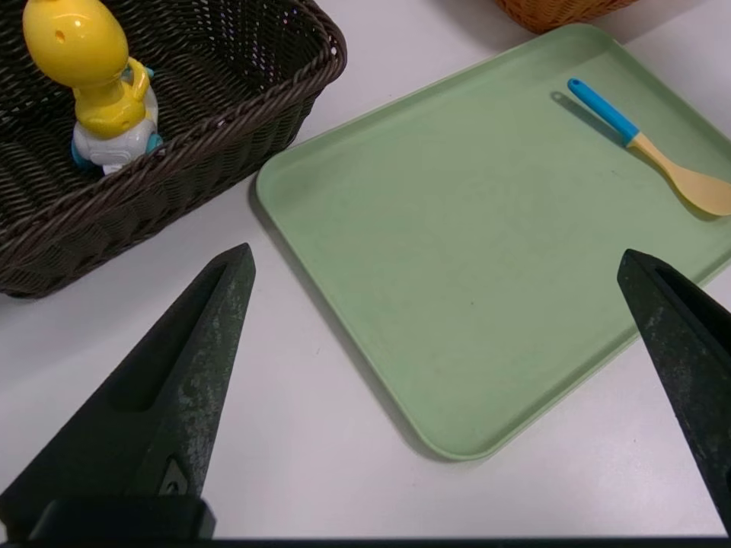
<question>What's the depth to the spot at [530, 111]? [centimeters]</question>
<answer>43.5</answer>
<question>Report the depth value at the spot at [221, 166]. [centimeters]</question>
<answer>34.8</answer>
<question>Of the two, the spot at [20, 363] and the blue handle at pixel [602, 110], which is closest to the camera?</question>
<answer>spot at [20, 363]</answer>
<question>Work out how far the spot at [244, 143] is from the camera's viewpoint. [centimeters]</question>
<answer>33.4</answer>
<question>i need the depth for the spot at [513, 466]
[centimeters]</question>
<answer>30.4</answer>
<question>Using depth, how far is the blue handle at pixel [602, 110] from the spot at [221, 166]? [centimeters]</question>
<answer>32.3</answer>
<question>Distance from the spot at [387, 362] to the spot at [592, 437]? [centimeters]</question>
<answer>14.4</answer>
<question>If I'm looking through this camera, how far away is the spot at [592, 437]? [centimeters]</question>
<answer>31.3</answer>
